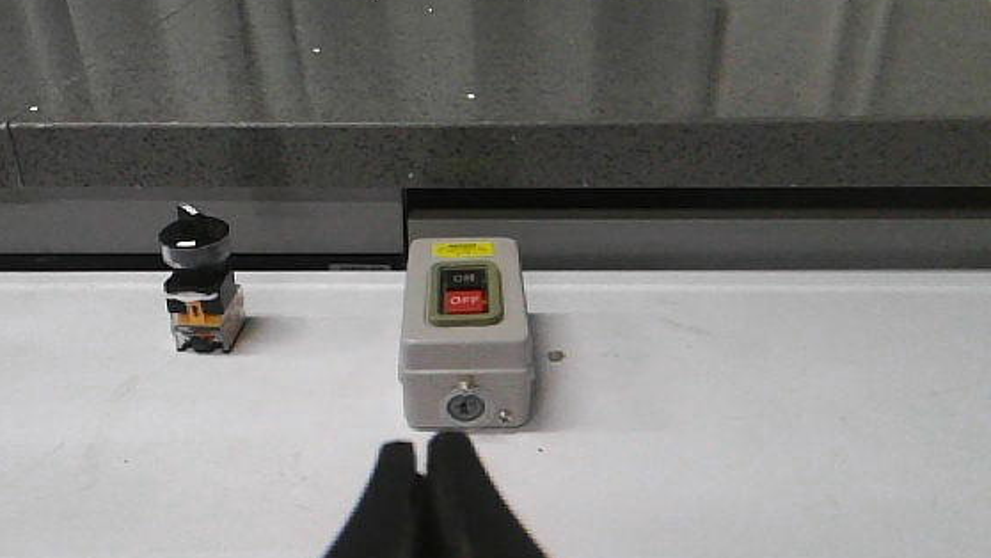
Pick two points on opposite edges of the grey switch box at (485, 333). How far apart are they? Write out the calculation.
Actual span ≈ 5.7 cm
Edges: (401, 335), (532, 332)
Span in the image = √((532 - 401)² + (335 - 332)²) = 131 px
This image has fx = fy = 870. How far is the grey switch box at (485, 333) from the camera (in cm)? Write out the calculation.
Distance = focal length × actual span / span in the image = 870 × 5.7 / 131 = 37.9 cm
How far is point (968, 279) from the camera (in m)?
0.505
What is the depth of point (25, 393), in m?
0.432
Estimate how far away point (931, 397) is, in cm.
41.1
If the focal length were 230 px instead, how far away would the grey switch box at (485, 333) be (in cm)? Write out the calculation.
Distance = focal length × actual span / span in the image = 230 × 5.7 / 131 = 10.0 cm
